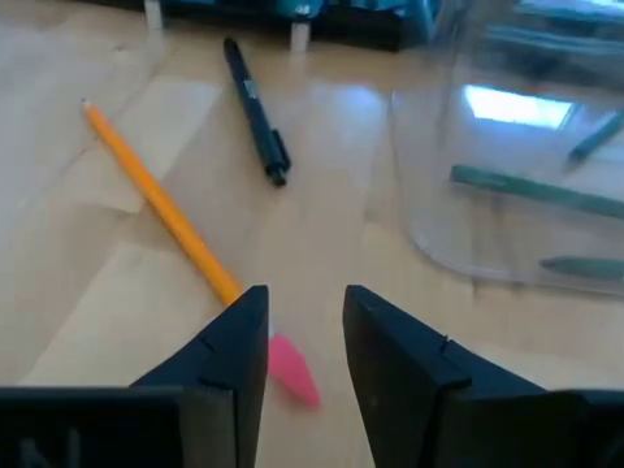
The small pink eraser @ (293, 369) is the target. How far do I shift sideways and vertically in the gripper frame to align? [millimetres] Shift 2 millimetres to the left and 32 millimetres down.
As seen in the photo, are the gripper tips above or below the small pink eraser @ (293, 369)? In the photo, the gripper tips are above the small pink eraser @ (293, 369).
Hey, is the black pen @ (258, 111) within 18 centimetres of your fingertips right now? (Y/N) Y
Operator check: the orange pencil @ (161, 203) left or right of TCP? Left!
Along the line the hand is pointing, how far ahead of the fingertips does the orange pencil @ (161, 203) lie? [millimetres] Roughly 80 millimetres.
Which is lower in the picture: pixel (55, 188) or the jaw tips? In the picture, the jaw tips appear lower than pixel (55, 188).
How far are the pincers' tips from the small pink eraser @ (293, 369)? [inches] 1.4 inches away.
